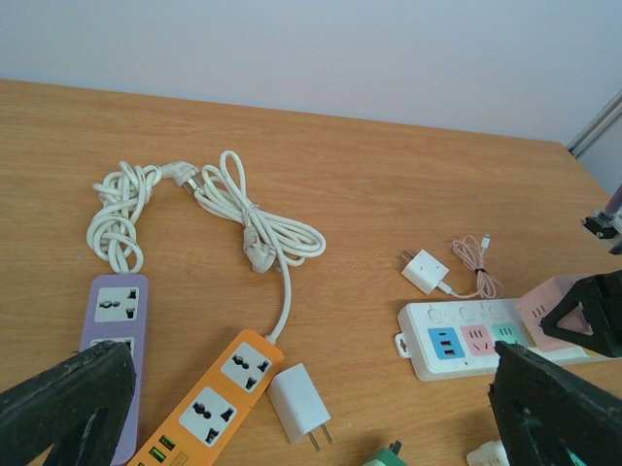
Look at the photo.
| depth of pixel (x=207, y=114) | 23.3 inches. |
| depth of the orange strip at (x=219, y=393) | 12.3 inches. |
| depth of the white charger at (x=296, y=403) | 12.0 inches. |
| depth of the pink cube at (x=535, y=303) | 16.0 inches. |
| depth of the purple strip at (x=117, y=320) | 12.9 inches. |
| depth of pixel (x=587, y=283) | 13.3 inches. |
